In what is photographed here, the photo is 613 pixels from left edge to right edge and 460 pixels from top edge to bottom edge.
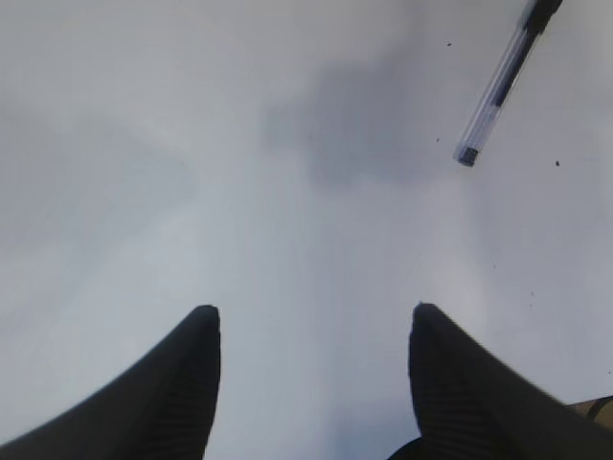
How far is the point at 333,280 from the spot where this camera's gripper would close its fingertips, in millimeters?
145

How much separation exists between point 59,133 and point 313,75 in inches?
5.31

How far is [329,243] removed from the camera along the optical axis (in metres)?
0.263

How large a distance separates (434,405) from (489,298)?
0.636ft

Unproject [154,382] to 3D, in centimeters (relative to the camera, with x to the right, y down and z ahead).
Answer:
(-2.6, 2.9, 8.2)

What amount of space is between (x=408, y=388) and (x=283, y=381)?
0.073 m

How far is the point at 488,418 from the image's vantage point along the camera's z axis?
73 mm

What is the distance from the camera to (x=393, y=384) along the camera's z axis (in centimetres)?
27.3

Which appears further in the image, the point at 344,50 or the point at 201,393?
the point at 344,50

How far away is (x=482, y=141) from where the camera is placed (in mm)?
270

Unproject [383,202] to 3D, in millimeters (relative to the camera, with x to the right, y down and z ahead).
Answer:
(43, -7, 265)

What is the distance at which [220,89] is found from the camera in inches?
9.87

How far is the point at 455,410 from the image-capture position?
8.8 centimetres

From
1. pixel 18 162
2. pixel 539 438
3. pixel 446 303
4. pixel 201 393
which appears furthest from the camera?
pixel 446 303

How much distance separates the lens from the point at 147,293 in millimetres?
253

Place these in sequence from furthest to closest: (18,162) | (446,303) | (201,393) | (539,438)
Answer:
1. (446,303)
2. (18,162)
3. (201,393)
4. (539,438)

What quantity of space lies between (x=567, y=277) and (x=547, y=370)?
2.24 inches

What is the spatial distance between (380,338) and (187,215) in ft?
0.423

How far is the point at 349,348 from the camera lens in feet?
0.880

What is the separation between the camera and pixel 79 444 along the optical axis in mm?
64

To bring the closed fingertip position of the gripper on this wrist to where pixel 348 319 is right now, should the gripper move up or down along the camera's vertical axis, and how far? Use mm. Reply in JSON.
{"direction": "down", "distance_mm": 28}

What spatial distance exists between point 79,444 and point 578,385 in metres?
0.305

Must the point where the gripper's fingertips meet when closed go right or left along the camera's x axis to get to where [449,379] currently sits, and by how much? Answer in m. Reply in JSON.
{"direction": "right", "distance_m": 0.025}

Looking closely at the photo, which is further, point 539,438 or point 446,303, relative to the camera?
point 446,303

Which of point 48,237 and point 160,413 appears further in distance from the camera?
point 48,237

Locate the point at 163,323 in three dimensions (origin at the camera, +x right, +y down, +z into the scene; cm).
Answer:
(-7.7, 5.9, 25.5)

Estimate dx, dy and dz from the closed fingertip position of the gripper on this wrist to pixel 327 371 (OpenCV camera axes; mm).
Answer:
(9, 57, 147)
